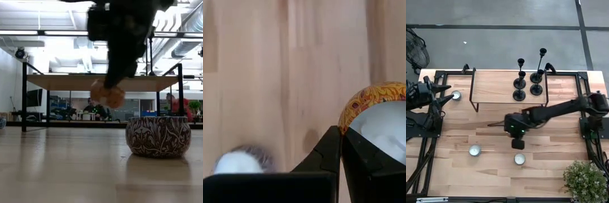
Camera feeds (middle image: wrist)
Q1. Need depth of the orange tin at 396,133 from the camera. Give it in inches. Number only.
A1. 4.1

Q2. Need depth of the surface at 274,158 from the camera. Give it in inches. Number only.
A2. 8.3

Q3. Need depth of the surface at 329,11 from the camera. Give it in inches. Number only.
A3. 8.0

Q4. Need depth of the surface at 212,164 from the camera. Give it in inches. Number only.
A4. 9.3

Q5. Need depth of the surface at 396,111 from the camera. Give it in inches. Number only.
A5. 4.0

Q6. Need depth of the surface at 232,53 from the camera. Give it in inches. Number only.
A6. 9.4

